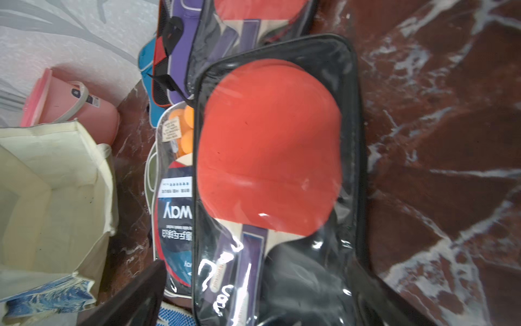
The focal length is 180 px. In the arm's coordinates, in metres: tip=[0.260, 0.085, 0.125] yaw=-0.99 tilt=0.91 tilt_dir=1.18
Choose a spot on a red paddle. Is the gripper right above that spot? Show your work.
Red paddle: at (270, 172)
Going straight down, the gripper lands at: (313, 246)
Offset right in the picture ≈ -0.030 m
Offset up in the picture ≈ 0.062 m
Picture right, in the arm's axes = (cos(yaw), sin(yaw)) = (cos(-0.99), sin(-0.99)) = (0.549, -0.836)
Picture up, in the arm's axes = (-sin(yaw), cos(yaw)) = (0.836, 0.549)
Move = offset right × picture right + offset up × picture up = -0.030 × (0.549, -0.836) + 0.062 × (0.836, 0.549) = (0.035, 0.059) m
Target = tip + move = (0.260, 0.085) + (0.035, 0.059) = (0.295, 0.144) m
Length of the move = √(0.035² + 0.059²) = 0.069 m
Lined up (within 0.02 m)? 0.069 ≥ 0.02, so no
